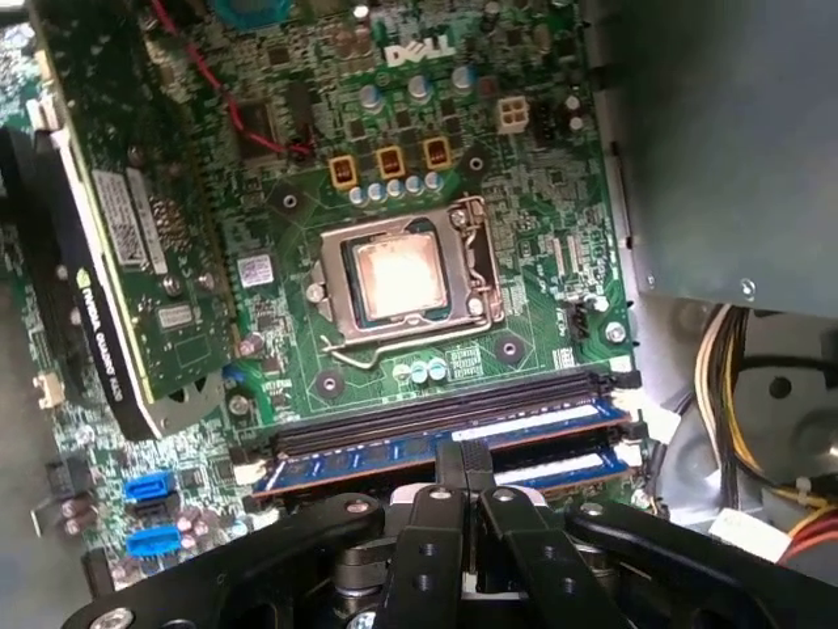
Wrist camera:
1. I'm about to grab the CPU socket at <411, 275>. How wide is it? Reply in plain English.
The real width of the CPU socket at <411, 275> is roughly 5.1 cm.
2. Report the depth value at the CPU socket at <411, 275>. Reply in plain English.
The CPU socket at <411, 275> is at a depth of 20.4 cm.
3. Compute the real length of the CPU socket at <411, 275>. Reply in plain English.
In the real world, the longest dimension of the CPU socket at <411, 275> is about 7.3 cm.
